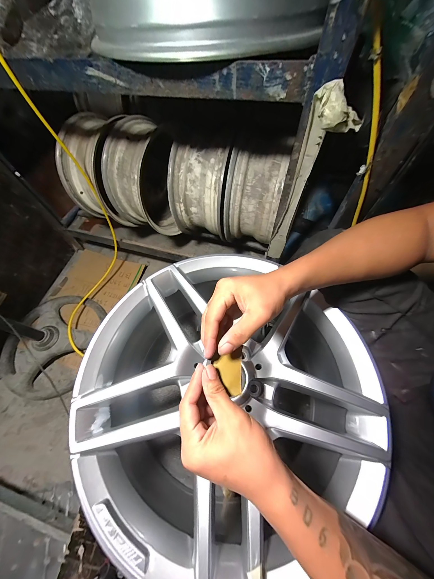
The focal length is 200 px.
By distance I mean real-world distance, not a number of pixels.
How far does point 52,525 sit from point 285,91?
1.042 metres

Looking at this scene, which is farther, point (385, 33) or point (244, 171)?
point (244, 171)

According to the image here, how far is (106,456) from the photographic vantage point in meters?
0.319

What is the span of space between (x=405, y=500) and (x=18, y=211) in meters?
1.342

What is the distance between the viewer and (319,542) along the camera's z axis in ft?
0.566

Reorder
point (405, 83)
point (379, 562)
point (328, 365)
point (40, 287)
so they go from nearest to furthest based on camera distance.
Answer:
point (379, 562) < point (405, 83) < point (328, 365) < point (40, 287)

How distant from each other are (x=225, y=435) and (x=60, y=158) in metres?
0.998

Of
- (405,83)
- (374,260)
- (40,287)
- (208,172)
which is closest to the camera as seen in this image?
(374,260)

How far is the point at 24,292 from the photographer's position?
0.927 meters

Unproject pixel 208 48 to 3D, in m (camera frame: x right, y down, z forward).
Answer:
(-0.014, -0.369, 0.313)

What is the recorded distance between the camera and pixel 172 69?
349 millimetres

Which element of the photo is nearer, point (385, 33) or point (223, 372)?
point (223, 372)

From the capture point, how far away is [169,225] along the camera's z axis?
2.975 feet

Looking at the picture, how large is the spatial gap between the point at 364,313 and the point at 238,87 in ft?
1.457

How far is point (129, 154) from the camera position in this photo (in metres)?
0.677

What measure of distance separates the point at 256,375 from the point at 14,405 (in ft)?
3.206

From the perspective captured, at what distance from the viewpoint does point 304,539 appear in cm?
17.3

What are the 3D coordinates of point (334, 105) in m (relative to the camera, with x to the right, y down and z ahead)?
(0.173, -0.272, 0.302)

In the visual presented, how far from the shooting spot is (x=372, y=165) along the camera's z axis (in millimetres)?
403

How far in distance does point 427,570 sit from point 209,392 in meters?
0.319

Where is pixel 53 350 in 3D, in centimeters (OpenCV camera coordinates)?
(-63.2, 23.3, 78.9)

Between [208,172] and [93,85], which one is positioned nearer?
[93,85]

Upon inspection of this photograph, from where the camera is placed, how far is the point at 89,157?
695mm
